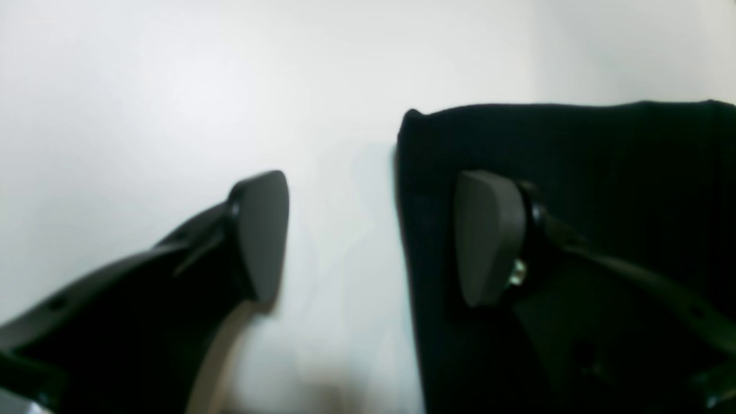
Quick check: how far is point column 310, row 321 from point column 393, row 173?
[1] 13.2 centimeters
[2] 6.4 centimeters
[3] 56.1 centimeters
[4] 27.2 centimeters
2
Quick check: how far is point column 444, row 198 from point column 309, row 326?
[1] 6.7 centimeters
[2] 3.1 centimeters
1
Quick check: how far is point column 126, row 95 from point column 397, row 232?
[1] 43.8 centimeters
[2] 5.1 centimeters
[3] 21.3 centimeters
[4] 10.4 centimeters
4
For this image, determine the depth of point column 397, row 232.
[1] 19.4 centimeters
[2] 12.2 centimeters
2
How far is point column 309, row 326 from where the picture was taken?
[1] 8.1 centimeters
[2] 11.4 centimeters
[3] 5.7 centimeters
2
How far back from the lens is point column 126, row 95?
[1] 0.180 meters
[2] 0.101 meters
2
